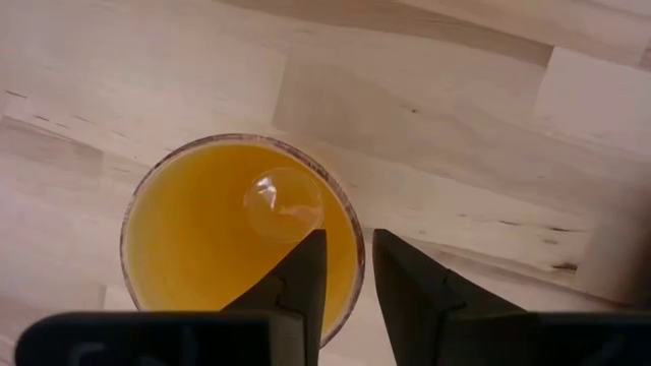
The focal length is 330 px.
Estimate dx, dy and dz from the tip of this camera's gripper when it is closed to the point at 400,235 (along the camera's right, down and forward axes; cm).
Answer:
(3.9, 1.4, 10.5)

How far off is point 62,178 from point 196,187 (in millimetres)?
148

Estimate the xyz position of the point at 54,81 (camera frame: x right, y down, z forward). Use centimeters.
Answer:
(-17.7, -6.8, 21.4)

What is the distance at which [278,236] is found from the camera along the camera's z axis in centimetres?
21.2

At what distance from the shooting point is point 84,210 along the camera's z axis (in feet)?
0.737

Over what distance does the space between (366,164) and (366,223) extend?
0.038 m

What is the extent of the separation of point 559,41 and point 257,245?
21.8 cm

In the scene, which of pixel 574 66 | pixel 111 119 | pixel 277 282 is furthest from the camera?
pixel 111 119

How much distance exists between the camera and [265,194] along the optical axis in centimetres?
20.8

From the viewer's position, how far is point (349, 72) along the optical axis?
0.666ft

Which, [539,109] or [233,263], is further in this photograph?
[539,109]

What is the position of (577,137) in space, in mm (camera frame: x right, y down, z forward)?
(155, -29, 199)

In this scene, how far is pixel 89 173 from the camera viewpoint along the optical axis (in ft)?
0.726

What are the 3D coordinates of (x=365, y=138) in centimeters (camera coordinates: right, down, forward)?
(2.6, -2.9, 20.7)

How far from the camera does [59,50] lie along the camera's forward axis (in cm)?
21.2

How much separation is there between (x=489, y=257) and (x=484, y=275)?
12 mm

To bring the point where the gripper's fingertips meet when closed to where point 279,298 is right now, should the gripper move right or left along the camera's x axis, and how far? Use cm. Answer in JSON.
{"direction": "left", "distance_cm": 1.9}

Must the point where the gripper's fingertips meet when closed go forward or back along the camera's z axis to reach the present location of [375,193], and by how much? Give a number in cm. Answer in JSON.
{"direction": "forward", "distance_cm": 10.2}

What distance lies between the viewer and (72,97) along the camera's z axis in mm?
215

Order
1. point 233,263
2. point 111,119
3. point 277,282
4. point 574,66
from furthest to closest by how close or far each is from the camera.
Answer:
point 111,119, point 574,66, point 233,263, point 277,282

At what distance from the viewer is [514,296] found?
21.5 cm

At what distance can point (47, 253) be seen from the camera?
231 millimetres

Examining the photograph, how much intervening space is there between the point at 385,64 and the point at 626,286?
8.21 inches

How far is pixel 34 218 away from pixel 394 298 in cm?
26.2

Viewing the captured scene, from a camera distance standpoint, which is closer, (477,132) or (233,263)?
(233,263)

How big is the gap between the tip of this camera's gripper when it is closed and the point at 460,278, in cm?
4.3
